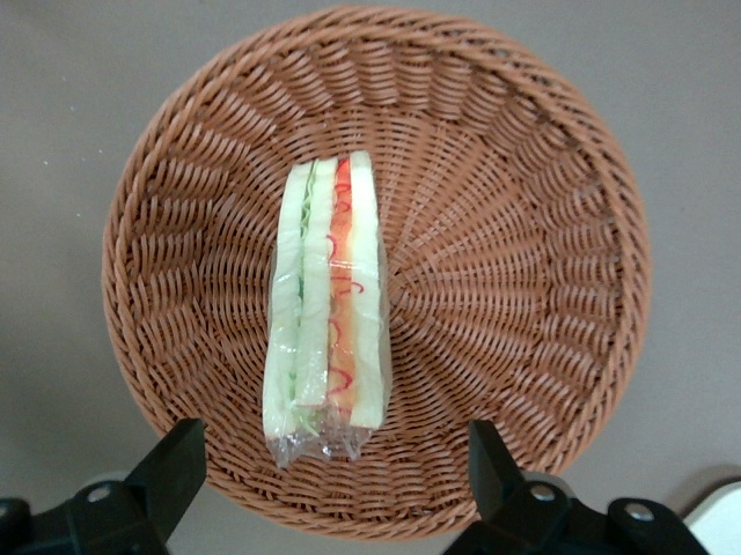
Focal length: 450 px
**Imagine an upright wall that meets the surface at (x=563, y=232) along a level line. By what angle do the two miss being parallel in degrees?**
26°.

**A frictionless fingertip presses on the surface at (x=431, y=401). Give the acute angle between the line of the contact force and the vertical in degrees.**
4°.

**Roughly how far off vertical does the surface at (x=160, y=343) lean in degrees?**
33°.

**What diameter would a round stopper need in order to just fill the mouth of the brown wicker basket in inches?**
10.8 inches.

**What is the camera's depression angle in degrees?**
80°.

